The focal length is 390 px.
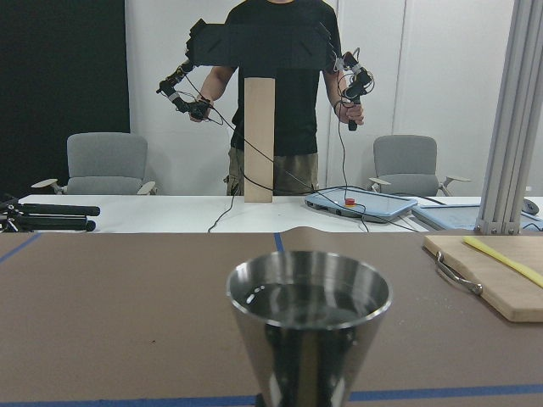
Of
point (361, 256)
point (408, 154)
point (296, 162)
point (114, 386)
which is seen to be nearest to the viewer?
point (114, 386)

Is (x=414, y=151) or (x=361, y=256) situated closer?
(x=361, y=256)

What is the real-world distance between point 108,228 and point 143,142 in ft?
4.21

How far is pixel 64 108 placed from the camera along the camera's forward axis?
7.404 ft

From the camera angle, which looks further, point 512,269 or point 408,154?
point 408,154

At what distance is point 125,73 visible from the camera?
2256 mm

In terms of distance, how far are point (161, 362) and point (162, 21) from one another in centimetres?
235.1

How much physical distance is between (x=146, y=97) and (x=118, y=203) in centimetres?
135.0

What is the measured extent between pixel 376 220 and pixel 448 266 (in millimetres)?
539

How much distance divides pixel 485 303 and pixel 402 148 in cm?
213.8

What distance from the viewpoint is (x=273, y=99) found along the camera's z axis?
1224 millimetres

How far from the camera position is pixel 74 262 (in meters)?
0.56

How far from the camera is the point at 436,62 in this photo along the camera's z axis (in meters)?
2.52

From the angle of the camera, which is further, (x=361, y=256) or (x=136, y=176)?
(x=136, y=176)

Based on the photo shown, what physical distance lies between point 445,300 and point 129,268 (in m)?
0.41

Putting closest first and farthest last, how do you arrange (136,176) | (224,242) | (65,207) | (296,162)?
(224,242), (65,207), (296,162), (136,176)

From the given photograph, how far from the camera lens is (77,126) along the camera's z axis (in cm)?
229.1

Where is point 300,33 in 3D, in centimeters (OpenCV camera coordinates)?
(8.6, -51.3, 117.3)

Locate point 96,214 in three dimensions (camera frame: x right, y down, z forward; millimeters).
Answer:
(-435, 23, 977)

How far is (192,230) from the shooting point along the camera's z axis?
3.334 ft

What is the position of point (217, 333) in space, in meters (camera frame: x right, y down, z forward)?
(-0.055, 0.129, 0.399)

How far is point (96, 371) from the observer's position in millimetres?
339

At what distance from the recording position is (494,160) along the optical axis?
664 millimetres
